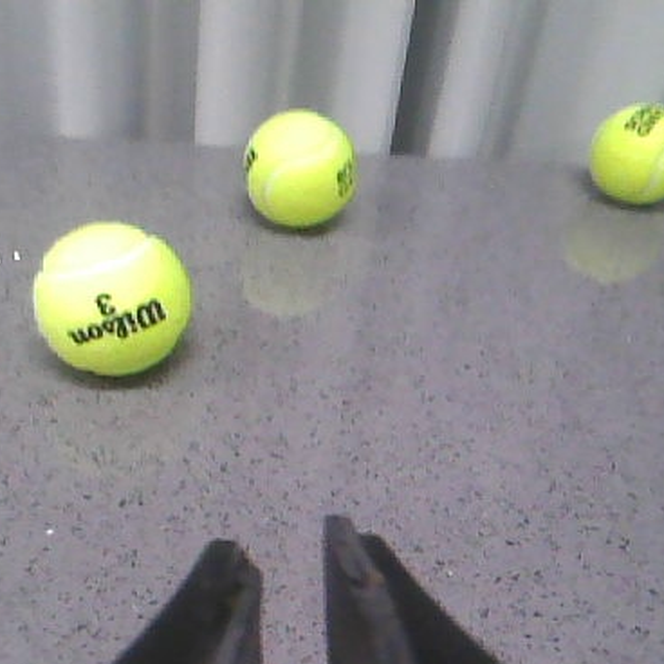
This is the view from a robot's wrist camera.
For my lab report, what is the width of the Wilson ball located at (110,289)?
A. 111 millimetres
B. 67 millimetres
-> B
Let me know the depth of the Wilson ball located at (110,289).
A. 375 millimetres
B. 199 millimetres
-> A
